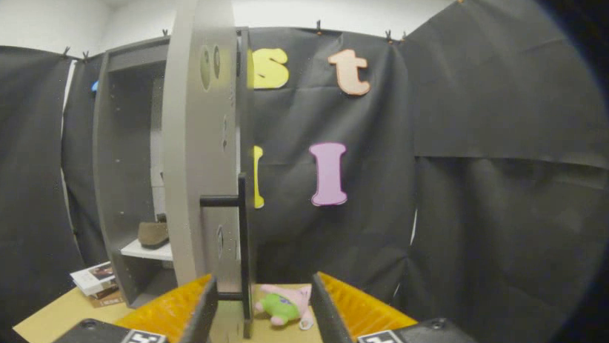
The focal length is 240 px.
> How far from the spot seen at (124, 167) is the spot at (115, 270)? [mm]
142
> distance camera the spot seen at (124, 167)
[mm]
230
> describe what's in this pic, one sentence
A gripper with orange fingers faces an open grey cabinet and a pink and green soft toy, with colorful letters hanging on a black backdrop behind.
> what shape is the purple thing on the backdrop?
a capital letter I
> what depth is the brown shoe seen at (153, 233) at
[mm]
217
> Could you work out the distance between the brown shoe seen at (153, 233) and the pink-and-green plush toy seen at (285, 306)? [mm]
200
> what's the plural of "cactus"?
cacti or cactuses
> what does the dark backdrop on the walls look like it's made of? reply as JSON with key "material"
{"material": "fabric"}
